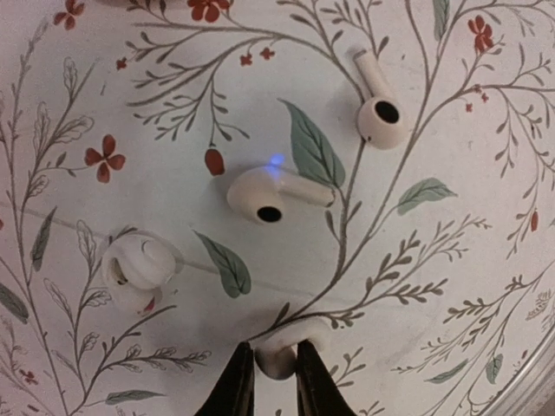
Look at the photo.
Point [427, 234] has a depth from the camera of 10.0 cm.
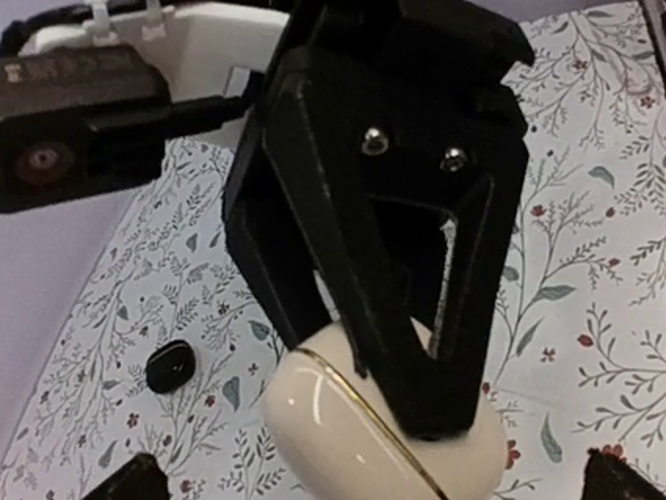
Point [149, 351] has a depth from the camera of 52.5 cm.
